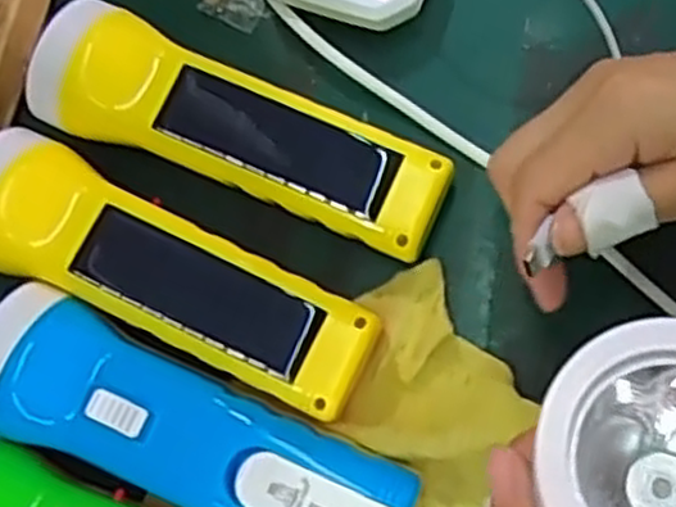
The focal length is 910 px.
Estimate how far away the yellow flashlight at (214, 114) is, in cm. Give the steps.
Opposite edges: (37, 45), (435, 220)
Actual span ≈ 17.1 cm
Span in the image = √((435 − 37)² + (220 − 45)²) = 435 px
Distance = focal length × actual span ÷ span in the image = 910 × 17.1 ÷ 435 = 35.8 cm
